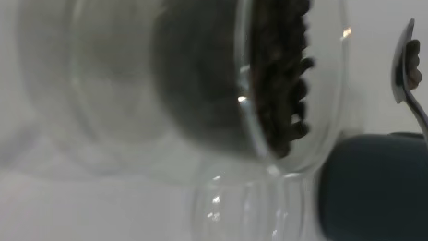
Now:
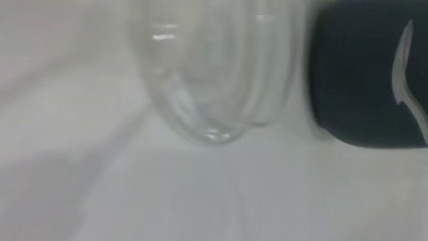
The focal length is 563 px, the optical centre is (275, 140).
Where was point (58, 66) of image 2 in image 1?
out of view
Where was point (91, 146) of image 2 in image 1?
out of view
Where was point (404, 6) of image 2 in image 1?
[385, 160]
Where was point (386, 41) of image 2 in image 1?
[372, 189]
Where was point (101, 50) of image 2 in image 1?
out of view
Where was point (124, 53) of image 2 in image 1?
out of view
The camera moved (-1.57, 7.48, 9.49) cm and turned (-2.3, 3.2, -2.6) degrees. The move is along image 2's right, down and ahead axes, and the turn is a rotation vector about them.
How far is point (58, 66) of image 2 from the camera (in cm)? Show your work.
In image 1: out of view, so can't triangulate
Depth ~ 15.9 cm
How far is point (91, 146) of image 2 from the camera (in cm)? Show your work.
In image 1: out of view, so can't triangulate
Depth ~ 17.2 cm
